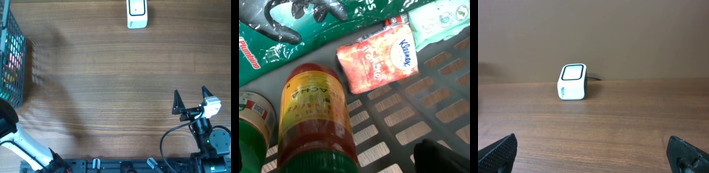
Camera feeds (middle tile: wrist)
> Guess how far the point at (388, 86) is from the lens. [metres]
Around 0.221 m.
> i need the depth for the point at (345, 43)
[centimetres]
I'd estimate 20.9 cm.
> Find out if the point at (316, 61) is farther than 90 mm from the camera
Yes.
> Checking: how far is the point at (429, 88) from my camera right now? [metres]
The camera is 0.195 m from the point at (429, 88).
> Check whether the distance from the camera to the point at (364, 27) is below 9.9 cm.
No.
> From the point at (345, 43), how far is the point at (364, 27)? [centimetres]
They're about 2.7 cm apart.
